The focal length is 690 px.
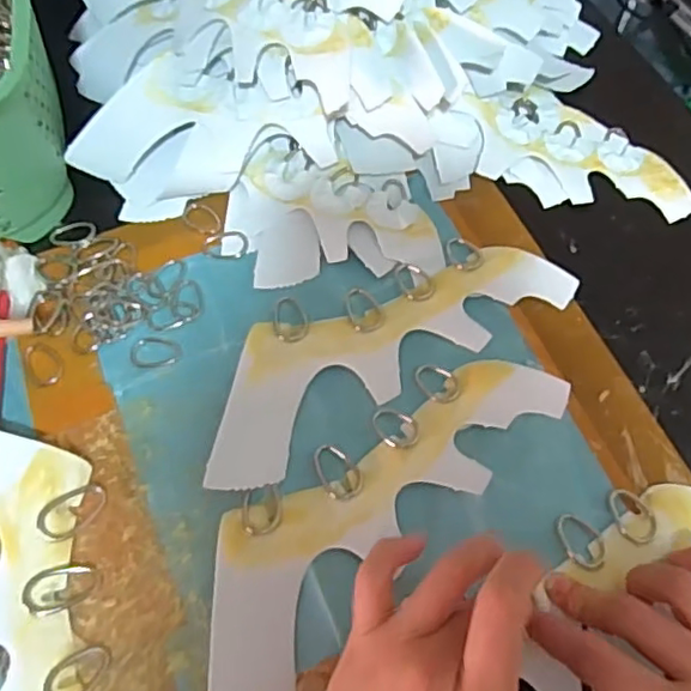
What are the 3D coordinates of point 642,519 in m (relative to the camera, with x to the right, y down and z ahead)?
(0.154, 0.090, 0.356)

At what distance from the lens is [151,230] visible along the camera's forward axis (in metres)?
0.46

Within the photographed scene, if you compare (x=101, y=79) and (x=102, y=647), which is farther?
(x=101, y=79)

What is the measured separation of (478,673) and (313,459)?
15.1cm

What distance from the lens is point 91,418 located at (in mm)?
405

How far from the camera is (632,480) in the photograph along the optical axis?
36.8 centimetres

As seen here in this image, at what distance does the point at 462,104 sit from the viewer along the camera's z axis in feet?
1.48

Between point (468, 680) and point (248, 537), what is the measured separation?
0.471 ft

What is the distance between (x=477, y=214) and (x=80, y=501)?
11.31 inches

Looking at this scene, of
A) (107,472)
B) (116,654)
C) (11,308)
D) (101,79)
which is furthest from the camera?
(101,79)

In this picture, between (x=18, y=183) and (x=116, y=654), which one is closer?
(x=116, y=654)

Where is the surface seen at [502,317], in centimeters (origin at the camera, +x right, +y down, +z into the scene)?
(9.5, -1.7, 41.0)

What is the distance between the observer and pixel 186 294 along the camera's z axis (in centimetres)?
43.6

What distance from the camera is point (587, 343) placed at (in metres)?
0.41

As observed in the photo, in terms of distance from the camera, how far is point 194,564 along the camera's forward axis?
366 mm

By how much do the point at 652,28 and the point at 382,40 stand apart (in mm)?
400

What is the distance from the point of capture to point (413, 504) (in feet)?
1.22

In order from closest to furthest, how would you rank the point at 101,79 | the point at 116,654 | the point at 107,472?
the point at 116,654, the point at 107,472, the point at 101,79

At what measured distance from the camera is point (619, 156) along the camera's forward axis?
1.490 feet

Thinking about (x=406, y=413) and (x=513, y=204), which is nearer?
(x=406, y=413)

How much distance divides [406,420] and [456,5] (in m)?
0.26

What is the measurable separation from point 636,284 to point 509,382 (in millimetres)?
111

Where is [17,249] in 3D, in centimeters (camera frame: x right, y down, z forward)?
(-20.7, -6.2, 45.3)
